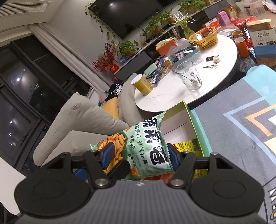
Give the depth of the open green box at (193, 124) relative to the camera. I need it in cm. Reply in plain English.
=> From the viewpoint of this photo, the open green box at (193, 124) is 22.0 cm away.
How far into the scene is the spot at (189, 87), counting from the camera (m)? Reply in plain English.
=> The distance from the camera to the spot at (189, 87) is 0.511 m.
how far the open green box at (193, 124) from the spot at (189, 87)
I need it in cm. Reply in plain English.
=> The distance separating the open green box at (193, 124) and the spot at (189, 87) is roughly 34.1 cm.
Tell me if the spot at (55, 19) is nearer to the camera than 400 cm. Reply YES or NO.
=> YES
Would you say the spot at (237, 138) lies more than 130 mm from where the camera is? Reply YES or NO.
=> YES
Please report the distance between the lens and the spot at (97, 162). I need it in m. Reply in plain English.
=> Seen from the camera, the spot at (97, 162) lies at a depth of 0.076 m.
